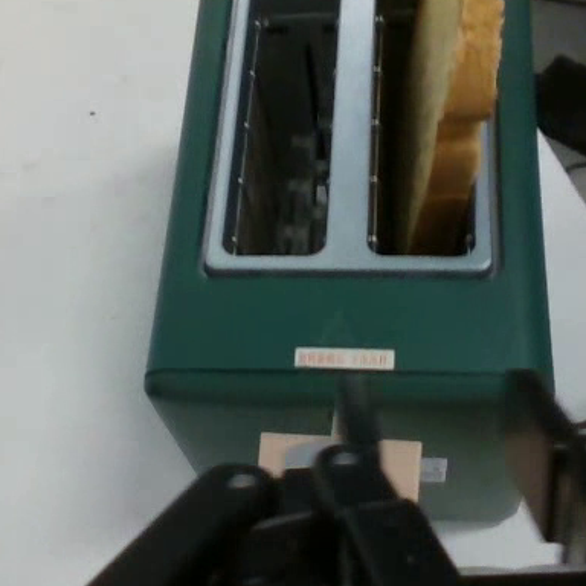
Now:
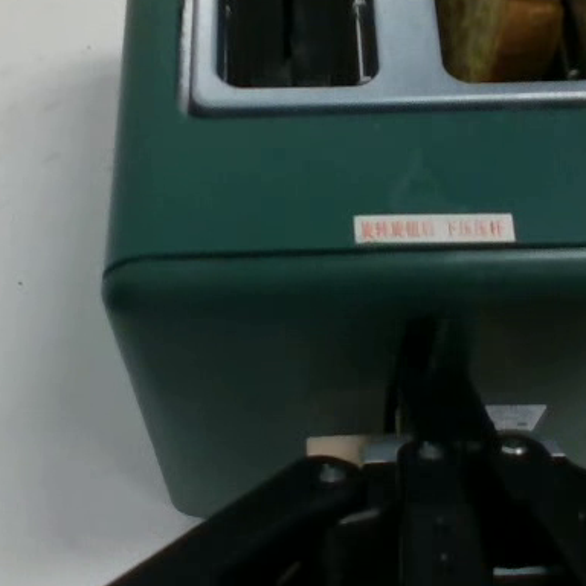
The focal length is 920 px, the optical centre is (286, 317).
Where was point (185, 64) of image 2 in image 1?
[205, 235]
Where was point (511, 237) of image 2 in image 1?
[392, 366]
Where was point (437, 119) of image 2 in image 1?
[358, 281]
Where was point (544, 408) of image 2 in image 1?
[446, 460]
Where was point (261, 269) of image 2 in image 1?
[236, 380]
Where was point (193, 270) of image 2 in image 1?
[195, 379]
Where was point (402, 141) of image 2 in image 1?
[333, 296]
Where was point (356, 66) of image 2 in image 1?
[321, 228]
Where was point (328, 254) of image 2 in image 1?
[277, 372]
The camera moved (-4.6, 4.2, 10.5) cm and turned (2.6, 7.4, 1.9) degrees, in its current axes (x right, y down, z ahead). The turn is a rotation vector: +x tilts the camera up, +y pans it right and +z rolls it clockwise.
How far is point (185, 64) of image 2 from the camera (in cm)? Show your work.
In image 1: (205, 235)
Lens distortion: small
Corrected for the turn = (205, 235) rotated by (-2.6, -7.4, -1.9) degrees = (82, 281)
Shift in y = 281 - 64 = 217 px
Pixels from centre = 281 - 317 = -36 px
Depth = (focal length * move down - pixels from centre * move ahead) / shift = (920 * 4.2 - (-36) * 10.5) / 217 = (3864 - (-378)) / 217 = 4242 / 217 = 19.5 cm
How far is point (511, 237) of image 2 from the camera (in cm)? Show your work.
In image 1: (392, 366)
Lens distortion: small
Corrected for the turn = (392, 366) rotated by (-2.6, -7.4, -1.9) degrees = (275, 406)
Shift in x = 275 - 511 = -236 px
Pixels from centre = 275 - 286 = -11 px
Depth = (focal length * move right - pixels from centre * move ahead) / shift = (920 * (-4.6) - (-11) * 10.5) / (-236) = (-4232 - (-115.5)) / (-236) = -4116.5 / (-236) = 17.4 cm
